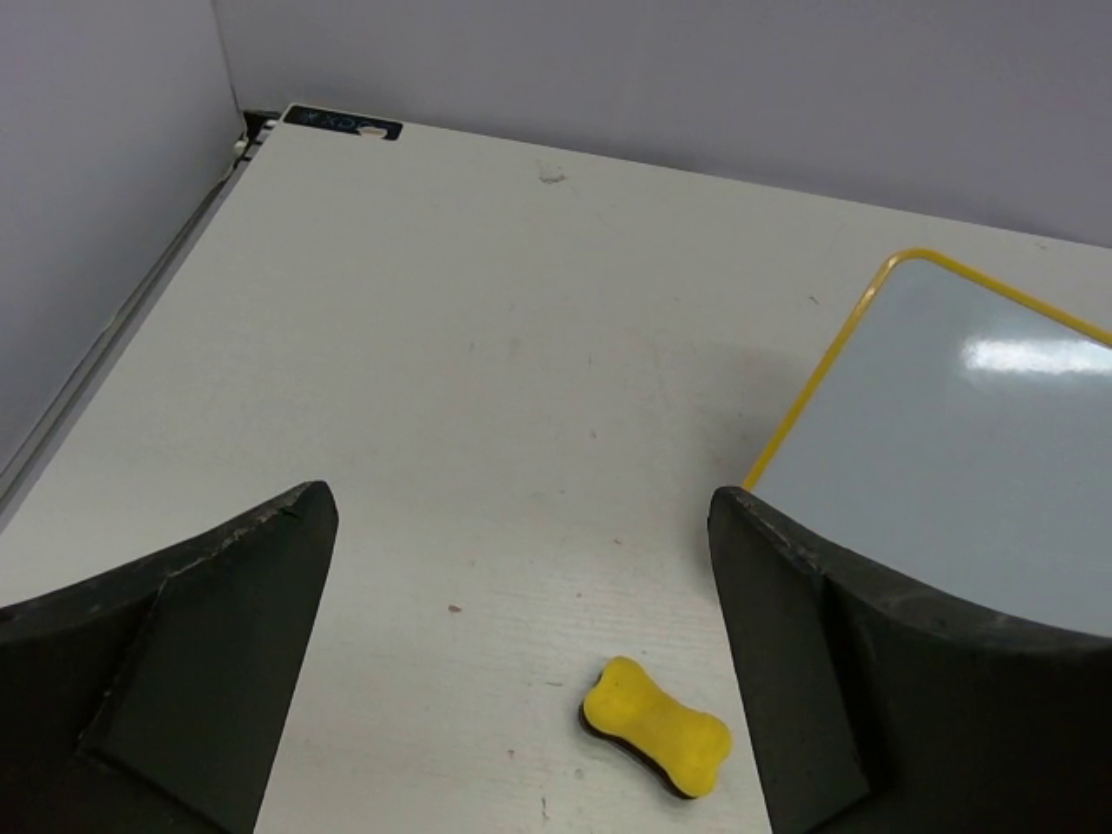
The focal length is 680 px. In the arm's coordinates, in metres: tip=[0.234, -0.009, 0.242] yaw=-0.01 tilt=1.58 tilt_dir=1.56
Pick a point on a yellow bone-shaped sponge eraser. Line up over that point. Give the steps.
Yellow bone-shaped sponge eraser: at (681, 739)
Spot straight below the gripper: (458, 767)
Gap right in the image: about 0.107 m
Gap up in the image: about 0.012 m
Image right, in the arm's axes = (cos(yaw), sin(yaw)) = (cos(-0.01), sin(-0.01)) = (1.000, -0.010)
Image up, in the arm's axes = (-sin(yaw), cos(yaw)) = (0.010, 1.000)
Move = gap right * image right + gap up * image up = 0.107 * (1.000, -0.010) + 0.012 * (0.010, 1.000) = (0.107, 0.011) m
Target = tip + move = (0.234, -0.009) + (0.107, 0.011) = (0.341, 0.002) m
Distance to move = sqrt(0.107^2 + 0.011^2) = 0.108 m
Lined up before the move (within 0.02 m)? 0.108 >= 0.02, so no
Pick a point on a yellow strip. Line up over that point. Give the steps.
Yellow strip: at (897, 259)
Spot straight below the gripper: (458, 767)
Gap right in the image: about 0.218 m
Gap up in the image: about 0.235 m
Image right, in the arm's axes = (cos(yaw), sin(yaw)) = (cos(-0.01), sin(-0.01)) = (1.000, -0.010)
Image up, in the arm's axes = (-sin(yaw), cos(yaw)) = (0.010, 1.000)
Move = gap right * image right + gap up * image up = 0.218 * (1.000, -0.010) + 0.235 * (0.010, 1.000) = (0.220, 0.233) m
Target = tip + move = (0.234, -0.009) + (0.220, 0.233) = (0.454, 0.224) m
Distance to move = sqrt(0.220^2 + 0.233^2) = 0.320 m
Lined up before the move (within 0.02 m)? 0.320 >= 0.02, so no
